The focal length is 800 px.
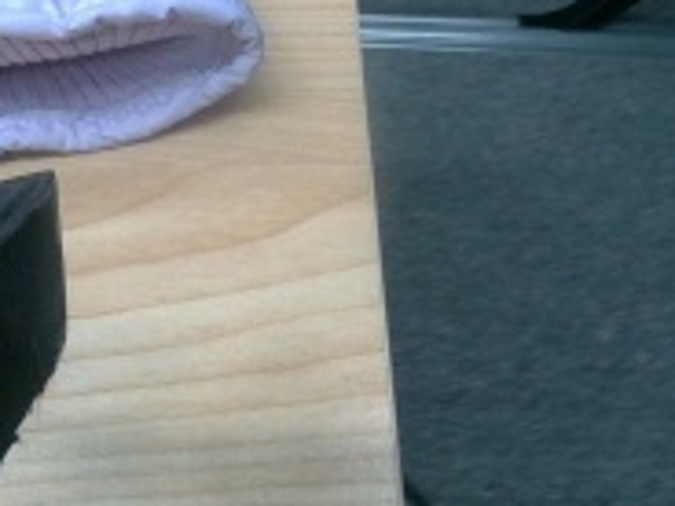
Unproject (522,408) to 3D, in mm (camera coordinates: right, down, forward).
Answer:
(188, 158, 842)

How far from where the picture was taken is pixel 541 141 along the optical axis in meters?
1.112

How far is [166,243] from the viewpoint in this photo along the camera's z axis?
0.529ft

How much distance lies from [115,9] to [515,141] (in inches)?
39.38

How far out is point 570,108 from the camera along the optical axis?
1.162 meters

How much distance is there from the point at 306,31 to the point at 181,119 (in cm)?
5.0

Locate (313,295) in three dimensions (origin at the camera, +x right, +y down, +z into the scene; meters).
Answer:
(-0.005, 0.008, 0.154)

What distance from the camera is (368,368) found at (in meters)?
0.144

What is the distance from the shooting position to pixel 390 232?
0.993 metres

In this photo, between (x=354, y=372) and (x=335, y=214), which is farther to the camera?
(x=335, y=214)

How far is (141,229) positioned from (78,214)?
0.047 feet

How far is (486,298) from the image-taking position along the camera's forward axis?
93.2 cm

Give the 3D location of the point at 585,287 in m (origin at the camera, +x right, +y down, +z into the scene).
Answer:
(0.287, 0.039, 0.950)

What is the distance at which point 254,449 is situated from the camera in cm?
13.3

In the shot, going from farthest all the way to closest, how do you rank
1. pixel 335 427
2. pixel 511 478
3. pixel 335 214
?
pixel 511 478, pixel 335 214, pixel 335 427

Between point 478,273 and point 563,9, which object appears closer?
point 478,273

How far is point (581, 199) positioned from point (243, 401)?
0.966 m

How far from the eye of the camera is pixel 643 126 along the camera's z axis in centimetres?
114.7

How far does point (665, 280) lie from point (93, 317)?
3.026 ft

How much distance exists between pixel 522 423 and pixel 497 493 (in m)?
0.082

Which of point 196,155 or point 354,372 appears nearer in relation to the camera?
point 354,372

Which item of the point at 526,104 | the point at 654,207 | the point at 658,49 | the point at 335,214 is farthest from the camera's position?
the point at 658,49

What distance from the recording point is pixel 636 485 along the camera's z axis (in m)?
0.796
